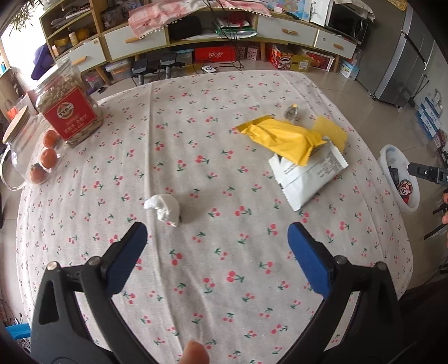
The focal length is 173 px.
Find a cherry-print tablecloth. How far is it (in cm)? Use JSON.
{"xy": [213, 280], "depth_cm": 15.8}
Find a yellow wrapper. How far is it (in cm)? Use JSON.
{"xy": [283, 138], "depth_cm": 19.4}
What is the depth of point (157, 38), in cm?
72.0
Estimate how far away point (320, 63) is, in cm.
102.7
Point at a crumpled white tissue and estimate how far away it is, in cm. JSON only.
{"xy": [163, 208], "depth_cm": 16.9}
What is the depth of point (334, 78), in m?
1.026
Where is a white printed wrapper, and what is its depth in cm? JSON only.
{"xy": [308, 173], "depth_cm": 18.4}
